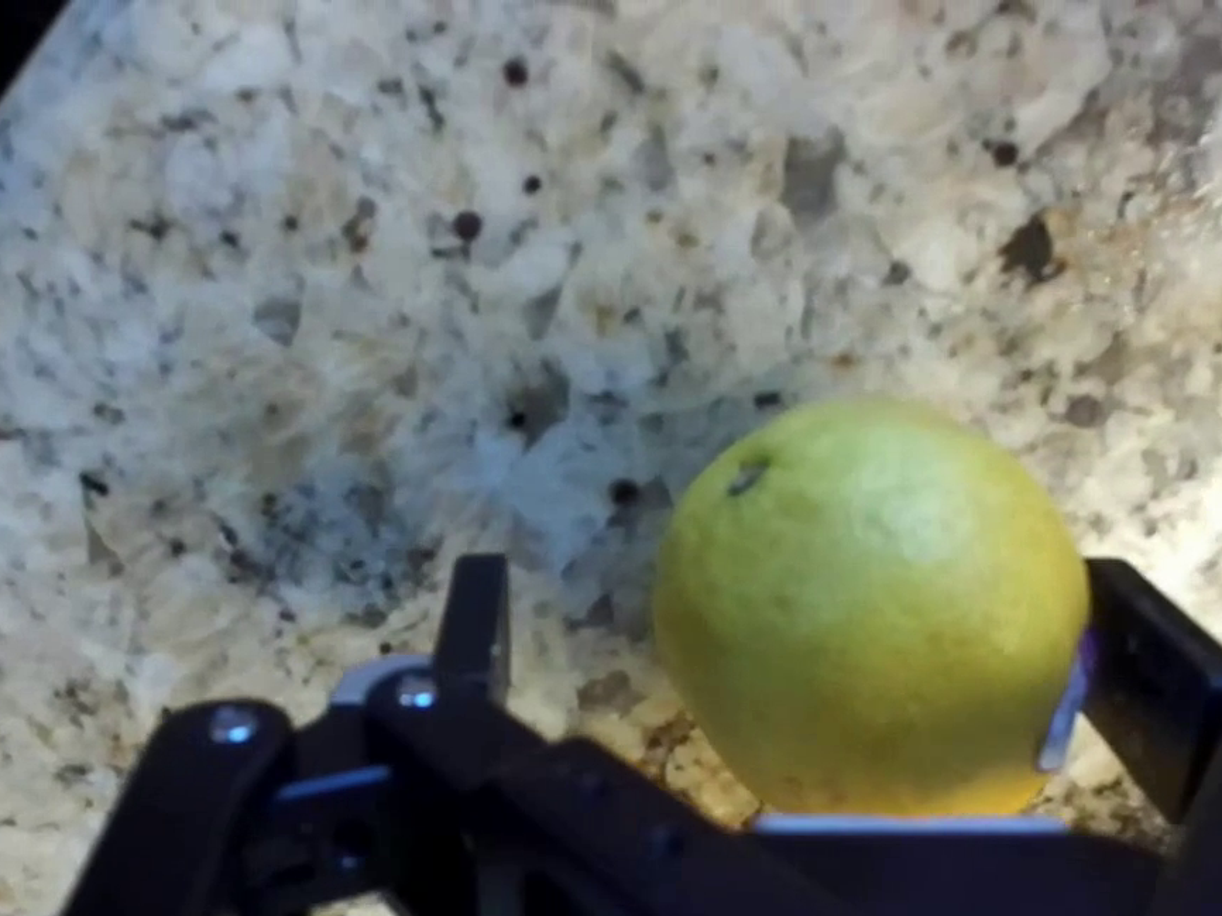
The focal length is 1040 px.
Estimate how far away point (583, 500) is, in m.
0.163
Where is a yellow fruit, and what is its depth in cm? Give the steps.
Location: (872, 593)
Opposite edges: (652, 598), (1089, 614)
Span in the image = sqrt((1089 - 652)^2 + (614 - 598)^2) = 437 px
Actual span: about 5.6 cm
Distance from the camera = focal length * actual span / span in the image = 1040 * 5.6 / 437 = 13.3 cm
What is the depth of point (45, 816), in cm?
17.9
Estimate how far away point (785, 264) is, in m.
0.153
